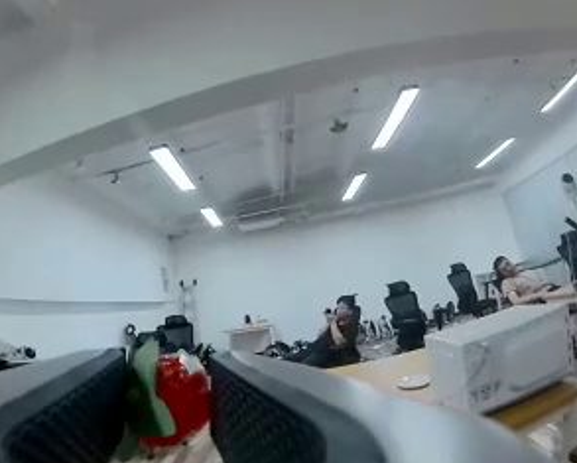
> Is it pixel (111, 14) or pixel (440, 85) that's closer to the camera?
pixel (111, 14)
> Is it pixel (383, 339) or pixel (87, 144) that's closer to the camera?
pixel (87, 144)
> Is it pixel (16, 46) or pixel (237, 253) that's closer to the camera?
pixel (16, 46)
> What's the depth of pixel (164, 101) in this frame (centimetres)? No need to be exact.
115 cm
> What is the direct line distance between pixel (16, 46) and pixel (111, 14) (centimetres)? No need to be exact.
82 cm
